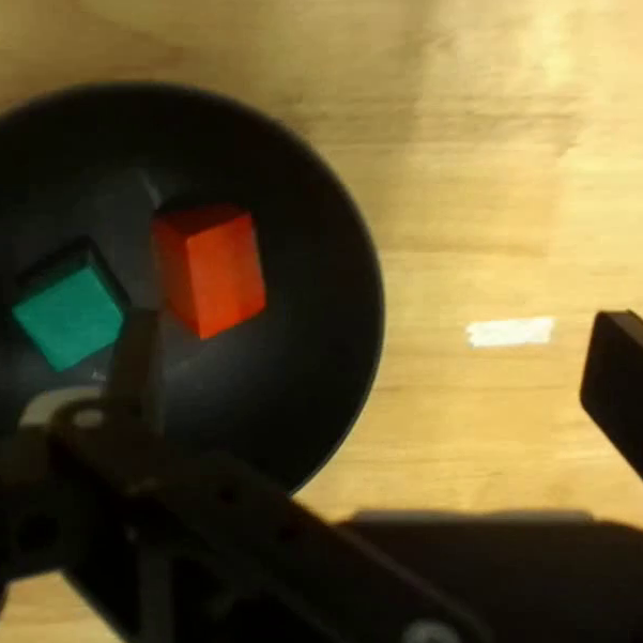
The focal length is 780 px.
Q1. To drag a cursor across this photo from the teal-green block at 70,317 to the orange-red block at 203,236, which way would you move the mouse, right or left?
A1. Right

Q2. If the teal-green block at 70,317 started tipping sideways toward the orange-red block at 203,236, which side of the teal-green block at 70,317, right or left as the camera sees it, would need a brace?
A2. Right

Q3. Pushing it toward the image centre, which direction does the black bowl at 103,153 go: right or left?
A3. Right

